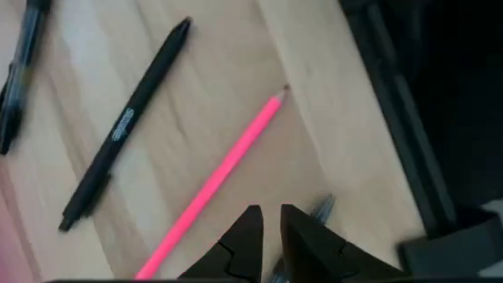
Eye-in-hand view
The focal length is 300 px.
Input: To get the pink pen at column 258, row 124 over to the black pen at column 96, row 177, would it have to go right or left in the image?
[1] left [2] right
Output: [1]
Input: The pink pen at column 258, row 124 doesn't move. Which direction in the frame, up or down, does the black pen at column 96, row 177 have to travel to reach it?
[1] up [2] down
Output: [1]
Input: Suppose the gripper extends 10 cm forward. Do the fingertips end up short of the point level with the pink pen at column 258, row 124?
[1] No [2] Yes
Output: [1]
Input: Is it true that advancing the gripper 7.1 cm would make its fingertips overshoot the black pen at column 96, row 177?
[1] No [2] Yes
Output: [2]
